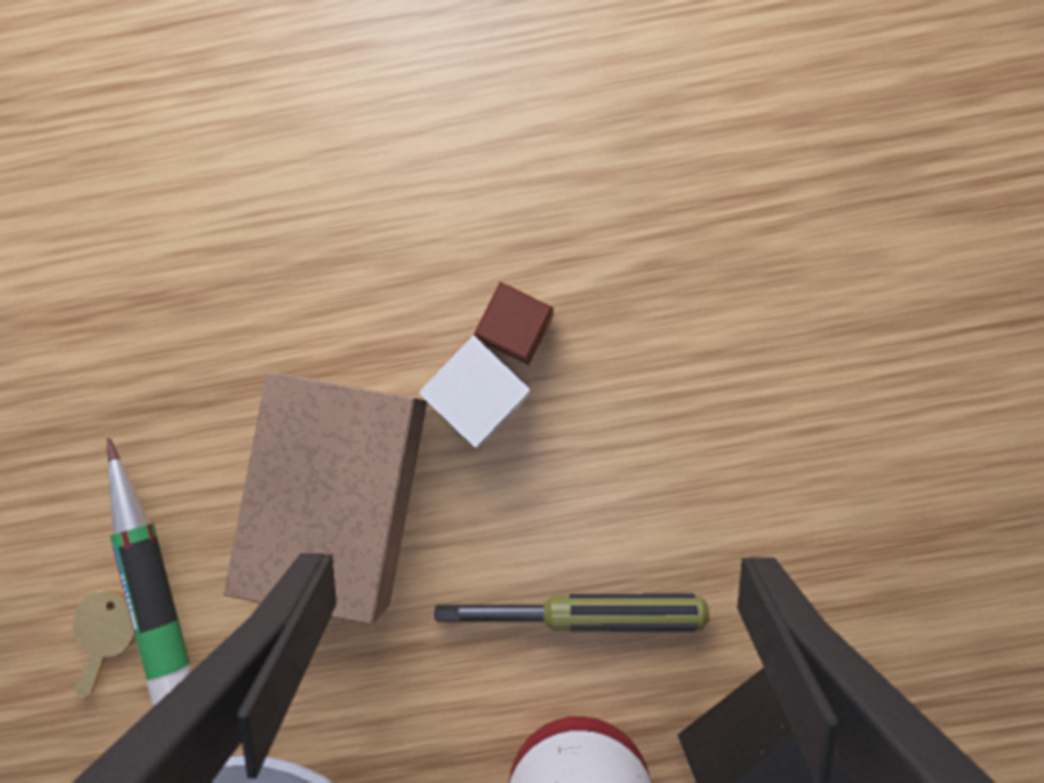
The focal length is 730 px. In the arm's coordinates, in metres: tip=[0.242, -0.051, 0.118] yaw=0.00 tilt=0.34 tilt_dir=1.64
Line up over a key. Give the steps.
Key: at (101, 633)
Spot straight below the gripper: (545, 496)
Gap right in the image ≈ -0.181 m
Gap up in the image ≈ -0.057 m
Image right, in the arm's axes = (cos(yaw), sin(yaw)) = (cos(0.00), sin(0.00)) = (1.000, 0.000)
Image up, in the arm's axes = (-sin(yaw), cos(yaw)) = (0.000, 1.000)
Move = gap right * image right + gap up * image up = -0.181 * (1.000, 0.000) + (-0.057) * (0.000, 1.000) = (-0.181, -0.057) m
Target = tip + move = (0.242, -0.051) + (-0.181, -0.057) = (0.061, -0.108) m
Distance to move = sqrt((-0.181)^2 + (-0.057)^2) = 0.190 m
Lined up before moving (within 0.02 m)? 0.190 >= 0.02, so no
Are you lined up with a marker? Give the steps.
Marker: at (145, 584)
Spot straight below the gripper: (545, 496)
Gap right in the image ≈ -0.157 m
Gap up in the image ≈ -0.035 m
Image right, in the arm's axes = (cos(yaw), sin(yaw)) = (cos(0.00), sin(0.00)) = (1.000, 0.000)
Image up, in the arm's axes = (-sin(yaw), cos(yaw)) = (0.000, 1.000)
Move = gap right * image right + gap up * image up = -0.157 * (1.000, 0.000) + (-0.035) * (0.000, 1.000) = (-0.157, -0.035) m
Target = tip + move = (0.242, -0.051) + (-0.157, -0.035) = (0.085, -0.086) m
Distance to move = sqrt((-0.157)^2 + (-0.035)^2) = 0.161 m
Lined up (within 0.02 m)? 0.161 >= 0.02, so no
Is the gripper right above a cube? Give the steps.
Cube: at (514, 323)
Spot straight below the gripper: (545, 496)
Gap right in the image ≈ -0.012 m
Gap up in the image ≈ 0.067 m
Image right, in the arm's axes = (cos(yaw), sin(yaw)) = (cos(0.00), sin(0.00)) = (1.000, 0.000)
Image up, in the arm's axes = (-sin(yaw), cos(yaw)) = (0.000, 1.000)
Move = gap right * image right + gap up * image up = -0.012 * (1.000, 0.000) + 0.067 * (0.000, 1.000) = (-0.012, 0.067) m
Target = tip + move = (0.242, -0.051) + (-0.012, 0.067) = (0.230, 0.016) m
Distance to move = sqrt((-0.012)^2 + 0.067^2) = 0.068 m
Lined up (within 0.02 m)? 0.068 >= 0.02, so no
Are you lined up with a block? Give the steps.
Block: at (475, 392)
Spot straight below the gripper: (545, 496)
Gap right in the image ≈ -0.026 m
Gap up in the image ≈ 0.041 m
Image right, in the arm's axes = (cos(yaw), sin(yaw)) = (cos(0.00), sin(0.00)) = (1.000, 0.000)
Image up, in the arm's axes = (-sin(yaw), cos(yaw)) = (0.000, 1.000)
Move = gap right * image right + gap up * image up = -0.026 * (1.000, 0.000) + 0.041 * (0.000, 1.000) = (-0.026, 0.041) m
Target = tip + move = (0.242, -0.051) + (-0.026, 0.041) = (0.216, -0.010) m
Distance to move = sqrt((-0.026)^2 + 0.041^2) = 0.049 m
Lined up (within 0.02 m)? 0.049 >= 0.02, so no
